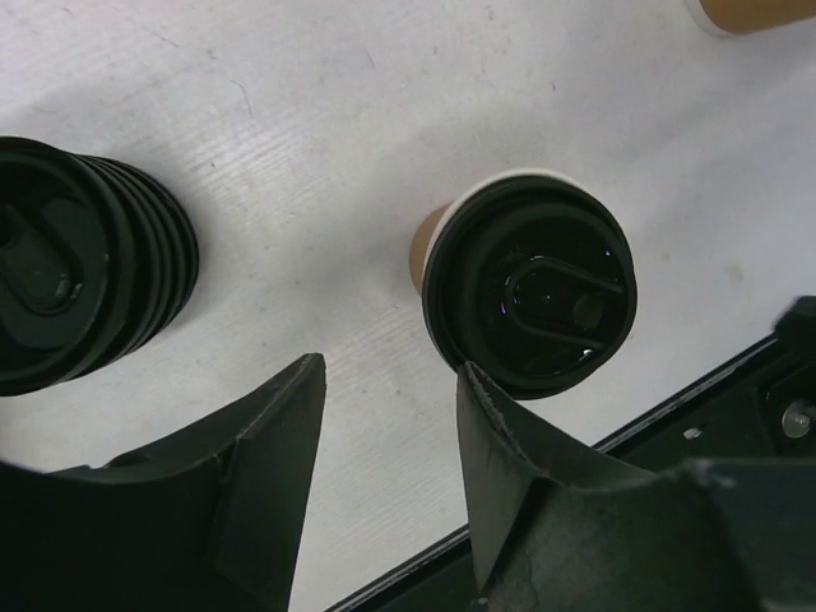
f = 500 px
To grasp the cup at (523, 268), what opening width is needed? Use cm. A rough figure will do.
Approx. 8 centimeters
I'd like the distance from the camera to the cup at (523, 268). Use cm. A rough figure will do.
Approx. 18 centimeters
